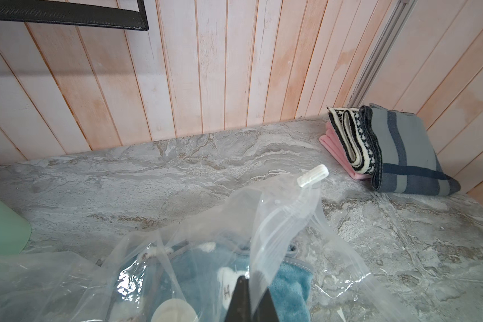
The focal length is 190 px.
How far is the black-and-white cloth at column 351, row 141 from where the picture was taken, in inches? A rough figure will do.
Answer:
18
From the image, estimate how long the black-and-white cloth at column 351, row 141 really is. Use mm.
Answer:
178
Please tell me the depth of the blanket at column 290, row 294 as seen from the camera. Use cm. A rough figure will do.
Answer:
26
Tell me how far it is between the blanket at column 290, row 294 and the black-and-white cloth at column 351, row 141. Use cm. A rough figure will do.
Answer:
36
